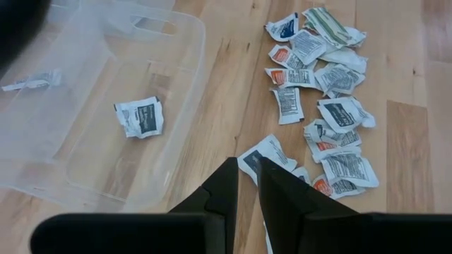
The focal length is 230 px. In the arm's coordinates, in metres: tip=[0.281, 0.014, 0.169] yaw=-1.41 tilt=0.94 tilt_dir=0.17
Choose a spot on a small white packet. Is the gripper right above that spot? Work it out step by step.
Small white packet: pixel (138, 113)
Where the gripper would land: (241, 226)
Offset right in the image ≈ -0.116 m
Offset up in the image ≈ 0.120 m
Image right, in the arm's axes = (cos(yaw), sin(yaw)) = (cos(-1.41), sin(-1.41)) = (0.160, -0.987)
Image up, in the arm's axes = (-sin(yaw), cos(yaw)) = (0.987, 0.160)
Move = offset right × image right + offset up × image up = -0.116 × (0.160, -0.987) + 0.120 × (0.987, 0.160) = (0.100, 0.134) m
Goal = tip + move = (0.281, 0.014) + (0.100, 0.134) = (0.381, 0.148) m
Distance to move = √(0.100² + 0.134²) = 0.167 m
Lined up (within 0.02 m)? 0.167 ≥ 0.02, so no
